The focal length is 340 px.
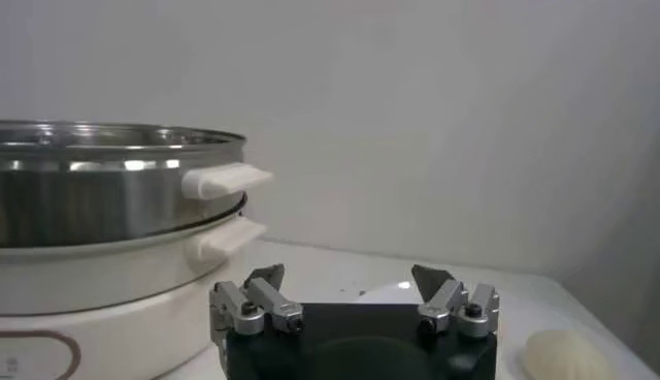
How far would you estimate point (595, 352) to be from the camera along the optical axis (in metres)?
0.348

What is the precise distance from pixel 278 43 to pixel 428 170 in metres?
0.350

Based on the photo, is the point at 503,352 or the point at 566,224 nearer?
the point at 503,352

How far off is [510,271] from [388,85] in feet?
1.317

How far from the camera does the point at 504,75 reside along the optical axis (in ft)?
1.819

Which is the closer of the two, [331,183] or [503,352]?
[503,352]

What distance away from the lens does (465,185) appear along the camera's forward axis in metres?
0.607

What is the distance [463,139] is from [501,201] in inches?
5.12

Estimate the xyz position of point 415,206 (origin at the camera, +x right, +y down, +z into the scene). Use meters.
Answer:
(0.149, 0.022, 0.628)

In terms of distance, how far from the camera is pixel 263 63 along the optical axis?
0.618 meters

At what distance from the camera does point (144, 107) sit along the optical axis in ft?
2.190

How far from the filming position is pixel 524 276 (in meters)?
0.614

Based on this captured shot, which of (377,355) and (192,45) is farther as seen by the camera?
(192,45)

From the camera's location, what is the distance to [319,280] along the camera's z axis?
557 mm

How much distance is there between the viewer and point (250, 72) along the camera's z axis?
24.60 inches

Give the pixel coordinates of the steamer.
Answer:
(104,195)

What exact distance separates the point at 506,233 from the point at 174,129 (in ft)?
1.861

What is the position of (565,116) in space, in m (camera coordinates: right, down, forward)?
(0.379, -0.127, 0.555)
